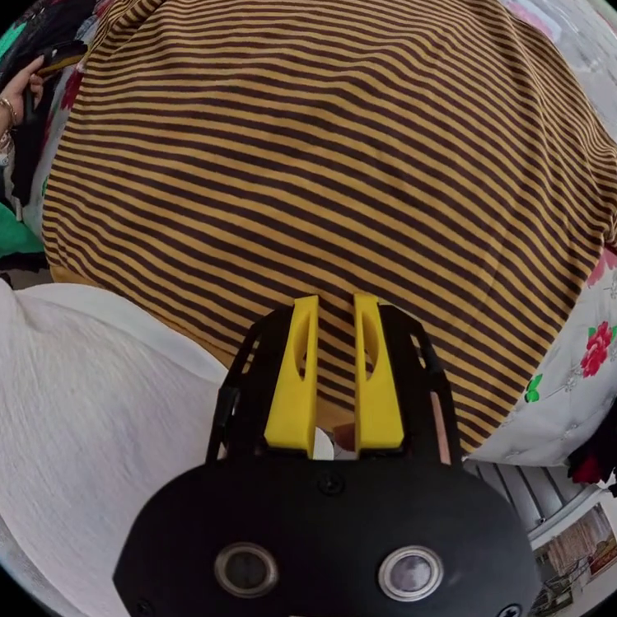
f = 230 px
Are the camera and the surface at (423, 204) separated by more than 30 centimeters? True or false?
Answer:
False.
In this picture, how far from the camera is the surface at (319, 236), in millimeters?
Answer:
From the lens, the surface at (319, 236) is about 142 millimeters away.
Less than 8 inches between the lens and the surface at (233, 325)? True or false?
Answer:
True.
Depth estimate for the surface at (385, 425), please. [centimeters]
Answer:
The surface at (385, 425) sits 6.1 centimeters from the camera.
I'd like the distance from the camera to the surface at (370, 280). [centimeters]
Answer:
The camera sees the surface at (370, 280) at a depth of 14.6 centimeters.
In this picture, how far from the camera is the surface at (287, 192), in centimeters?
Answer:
The camera is separated from the surface at (287, 192) by 13.7 centimeters.
